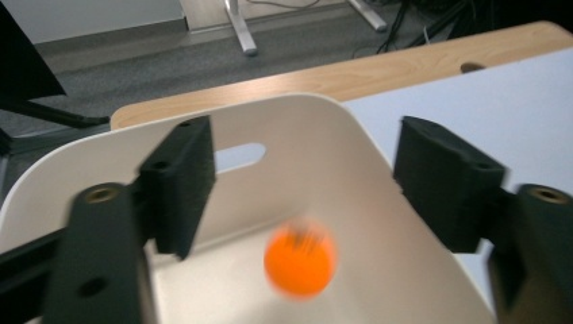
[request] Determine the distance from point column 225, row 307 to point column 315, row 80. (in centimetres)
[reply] 33.0 centimetres
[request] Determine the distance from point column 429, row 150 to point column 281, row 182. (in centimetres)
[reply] 16.5 centimetres
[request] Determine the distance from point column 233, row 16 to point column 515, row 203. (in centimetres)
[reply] 182.1 centimetres
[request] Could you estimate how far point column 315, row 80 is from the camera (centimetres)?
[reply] 44.3 centimetres
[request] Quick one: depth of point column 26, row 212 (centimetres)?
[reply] 14.7 centimetres
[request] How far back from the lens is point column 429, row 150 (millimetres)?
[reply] 90 millimetres
